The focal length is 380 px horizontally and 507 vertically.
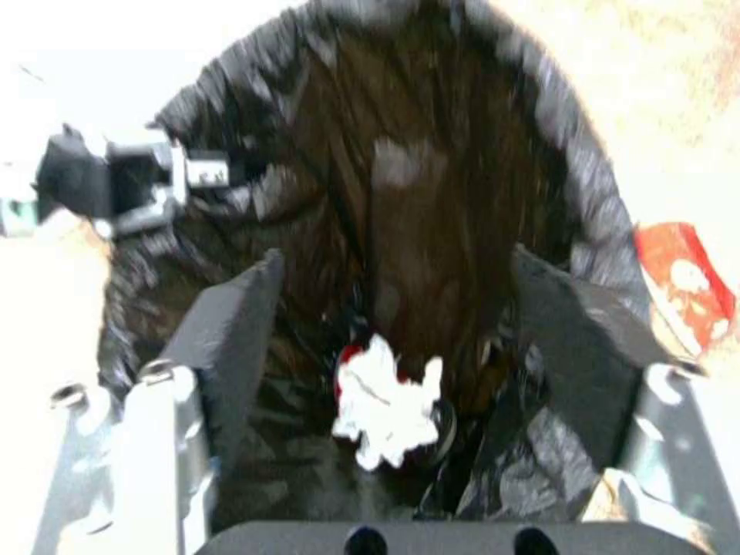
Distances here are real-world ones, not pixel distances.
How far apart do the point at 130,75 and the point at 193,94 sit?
1.893ft

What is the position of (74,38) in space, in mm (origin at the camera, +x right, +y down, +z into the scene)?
(-468, -277, 588)

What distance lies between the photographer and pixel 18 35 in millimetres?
545

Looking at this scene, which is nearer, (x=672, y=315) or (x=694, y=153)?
(x=672, y=315)

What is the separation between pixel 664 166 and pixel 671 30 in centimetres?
33.4

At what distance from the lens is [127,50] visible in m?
0.641

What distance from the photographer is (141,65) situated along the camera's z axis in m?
0.665

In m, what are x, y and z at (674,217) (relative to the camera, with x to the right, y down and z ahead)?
(0.542, -0.076, 0.669)

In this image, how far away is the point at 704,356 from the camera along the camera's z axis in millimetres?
540

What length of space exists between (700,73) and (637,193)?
1.057 ft

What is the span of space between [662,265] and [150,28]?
2.973ft

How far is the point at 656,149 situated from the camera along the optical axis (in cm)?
73.8

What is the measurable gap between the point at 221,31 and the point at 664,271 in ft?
2.794

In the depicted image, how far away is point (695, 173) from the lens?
707 mm

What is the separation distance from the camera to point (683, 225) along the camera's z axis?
2.149ft

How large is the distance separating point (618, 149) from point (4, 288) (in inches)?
46.32

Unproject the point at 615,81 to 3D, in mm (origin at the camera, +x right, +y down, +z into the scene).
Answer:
(539, -320, 826)

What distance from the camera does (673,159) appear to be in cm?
72.5

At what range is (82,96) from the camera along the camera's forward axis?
0.625 m
